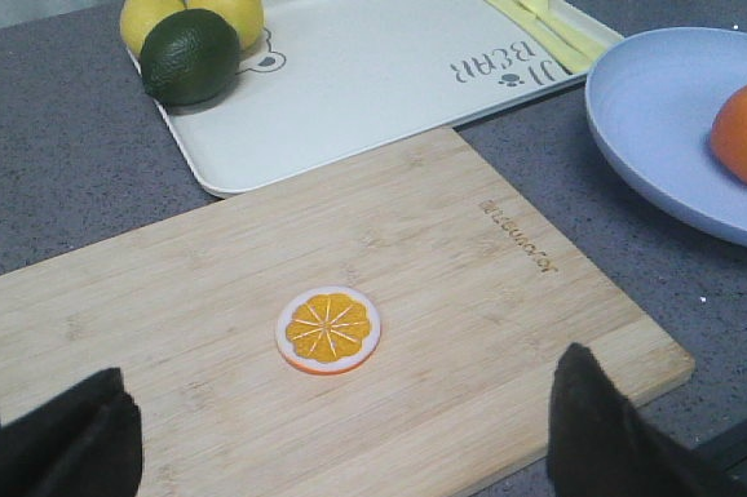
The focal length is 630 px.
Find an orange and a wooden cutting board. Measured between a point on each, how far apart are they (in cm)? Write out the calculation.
Orange: at (742, 125), depth ≈ 40.6 cm
Wooden cutting board: at (283, 470), depth ≈ 29.6 cm
Difference across the image ≈ 33.6 cm
Depth difference = 40.6 - 29.6 = 11.0 cm
Total distance = sqrt(difference across the image^2 + depth difference^2) = sqrt(33.6^2 + 11.0^2) = 35.4 cm
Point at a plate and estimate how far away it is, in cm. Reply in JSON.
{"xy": [659, 87], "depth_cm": 50.0}
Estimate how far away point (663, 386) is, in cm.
32.1
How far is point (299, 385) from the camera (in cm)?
32.5
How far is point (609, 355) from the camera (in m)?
0.33
